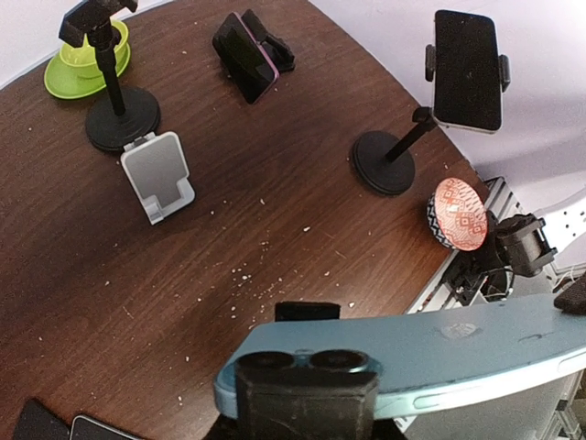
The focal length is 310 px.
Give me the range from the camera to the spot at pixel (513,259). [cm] 37.5cm
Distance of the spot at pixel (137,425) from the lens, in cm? 27.8cm
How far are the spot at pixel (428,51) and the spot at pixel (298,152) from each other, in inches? 9.2in
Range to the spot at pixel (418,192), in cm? 48.4cm
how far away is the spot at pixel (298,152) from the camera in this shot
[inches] 17.2in
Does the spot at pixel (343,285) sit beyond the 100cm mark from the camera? no
